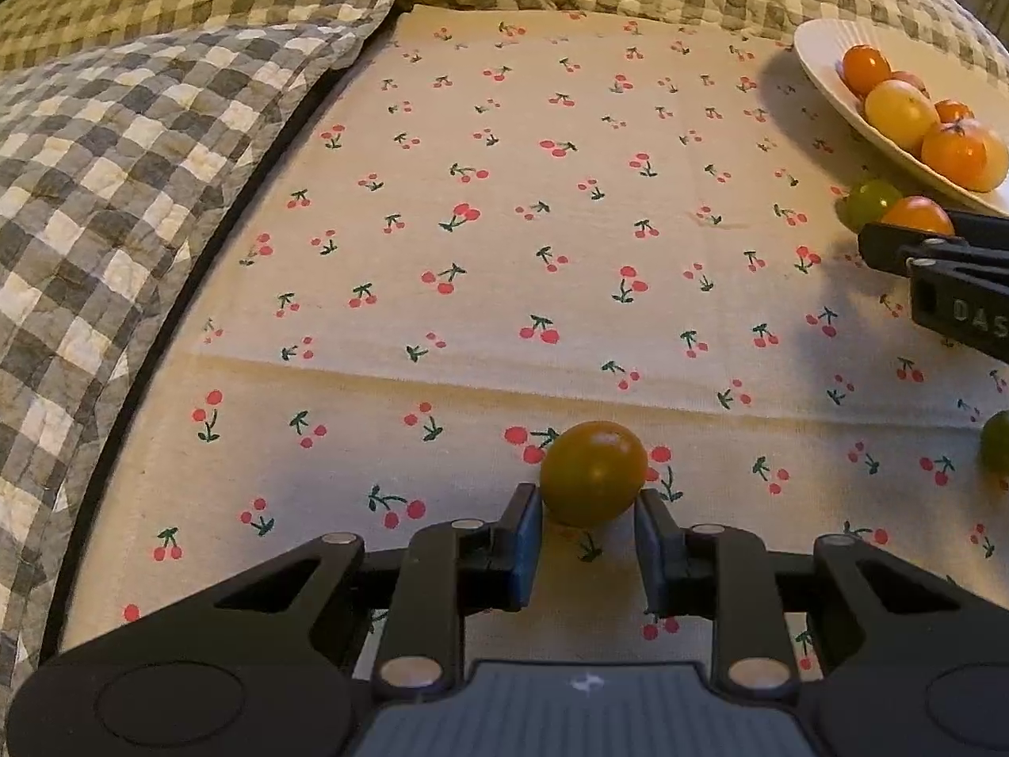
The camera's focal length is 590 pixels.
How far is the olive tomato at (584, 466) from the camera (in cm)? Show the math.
True size ~ 2.6 cm
Edges: (563, 432), (617, 516)
Size in the image = sqrt((617 - 563)**2 + (516 - 432)**2) = 100 px
Distance from the camera = focal length * true size / size in the image = 590 * 2.6 / 100 = 15.3 cm
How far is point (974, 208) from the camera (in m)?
0.24
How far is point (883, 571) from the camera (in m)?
0.08
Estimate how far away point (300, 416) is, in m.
0.18
